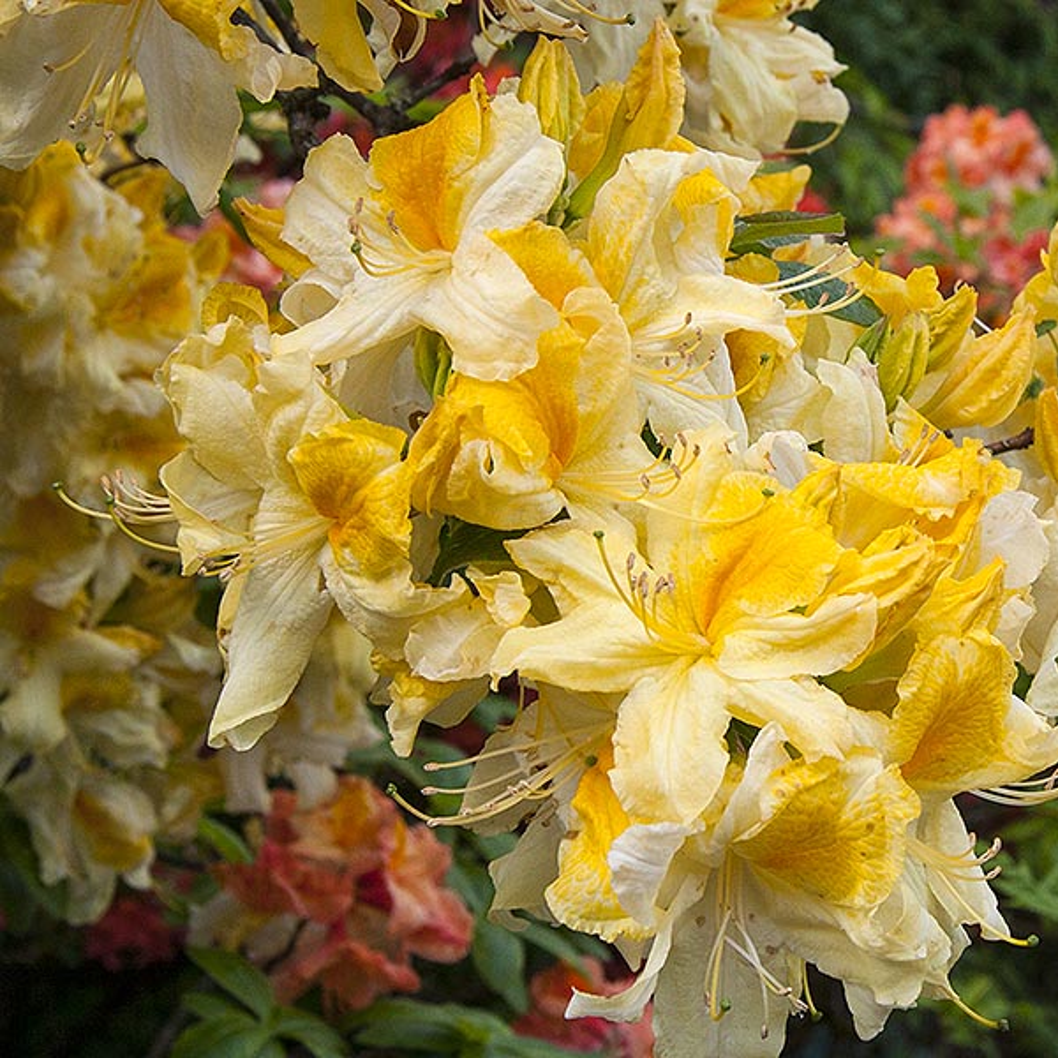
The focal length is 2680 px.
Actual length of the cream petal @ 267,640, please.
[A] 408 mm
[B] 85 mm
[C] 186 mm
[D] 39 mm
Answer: D
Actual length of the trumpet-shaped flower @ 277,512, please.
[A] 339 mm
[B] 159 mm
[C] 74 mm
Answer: C
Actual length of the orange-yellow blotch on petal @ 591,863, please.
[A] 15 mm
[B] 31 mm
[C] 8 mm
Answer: B
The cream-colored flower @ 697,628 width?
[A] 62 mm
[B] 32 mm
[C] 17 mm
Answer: A
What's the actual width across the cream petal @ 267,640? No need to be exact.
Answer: 17 mm
